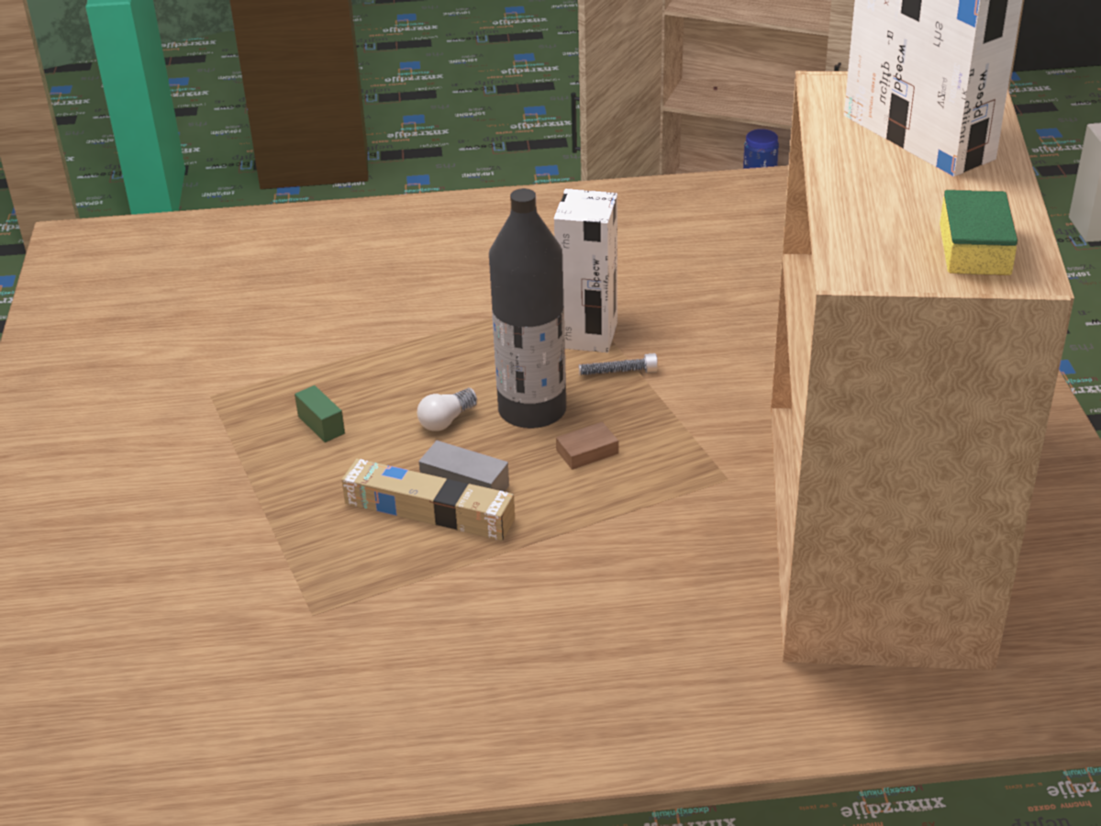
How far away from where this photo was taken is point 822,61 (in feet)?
11.773

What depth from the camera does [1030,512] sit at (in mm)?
1851

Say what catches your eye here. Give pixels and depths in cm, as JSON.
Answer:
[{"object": "box", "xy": [588, 267], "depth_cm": 204.1}, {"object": "bulb", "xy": [444, 408], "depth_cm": 197.2}]

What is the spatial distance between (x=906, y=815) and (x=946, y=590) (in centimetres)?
88.4

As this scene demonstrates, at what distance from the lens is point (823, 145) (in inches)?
62.95

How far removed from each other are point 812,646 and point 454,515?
441 millimetres

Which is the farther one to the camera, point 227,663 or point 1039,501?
point 1039,501

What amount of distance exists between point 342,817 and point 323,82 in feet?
8.134

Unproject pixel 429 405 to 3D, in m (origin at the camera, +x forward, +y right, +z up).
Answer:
(1.971, -0.149, 0.010)

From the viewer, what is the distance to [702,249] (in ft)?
7.594

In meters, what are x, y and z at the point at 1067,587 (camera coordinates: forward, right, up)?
(1.753, 0.569, -0.192)

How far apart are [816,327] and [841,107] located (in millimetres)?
354

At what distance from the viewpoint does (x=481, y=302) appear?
2.222m

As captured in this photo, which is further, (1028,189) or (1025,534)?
(1025,534)

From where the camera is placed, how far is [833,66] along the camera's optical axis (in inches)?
134.08

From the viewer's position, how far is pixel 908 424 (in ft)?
4.825

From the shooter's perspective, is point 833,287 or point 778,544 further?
point 778,544

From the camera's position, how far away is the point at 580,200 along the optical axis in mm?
2038
